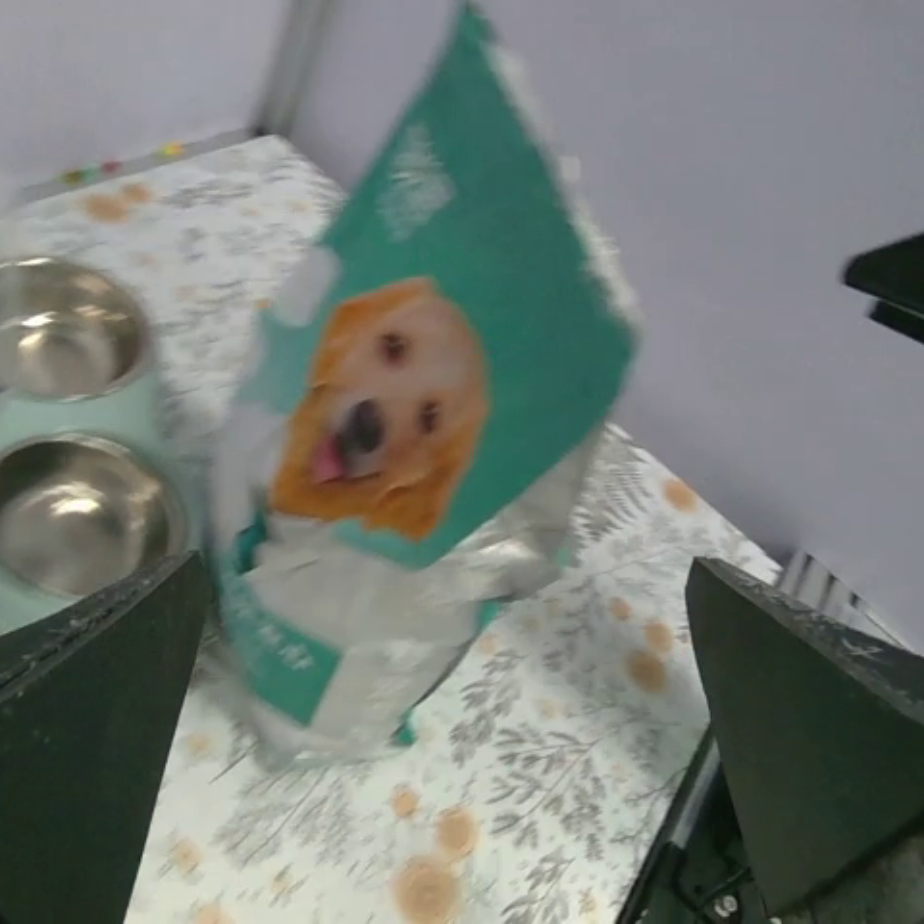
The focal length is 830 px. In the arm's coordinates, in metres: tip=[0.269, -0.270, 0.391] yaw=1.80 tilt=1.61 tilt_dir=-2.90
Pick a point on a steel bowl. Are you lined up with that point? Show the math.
Steel bowl: at (79, 514)
Going straight down, the gripper lands: below the picture
Gap right in the picture ~ -0.101 m
Gap up in the picture ~ 0.239 m
Picture right, in the arm's axes = (cos(yaw), sin(yaw)) = (cos(1.80), sin(1.80)) = (-0.227, 0.974)
Picture up, in the arm's axes = (-sin(yaw), cos(yaw)) = (-0.974, -0.227)
Move = gap right * picture right + gap up * picture up = -0.101 * (-0.227, 0.974) + 0.239 * (-0.974, -0.227) = (-0.210, -0.153) m
Goal = tip + move = (0.269, -0.270) + (-0.210, -0.153) = (0.059, -0.423) m
Length of the move = sqrt((-0.210)**2 + (-0.153)**2) = 0.260 m
Lined up (within 0.02 m)? 0.260 >= 0.02, so no
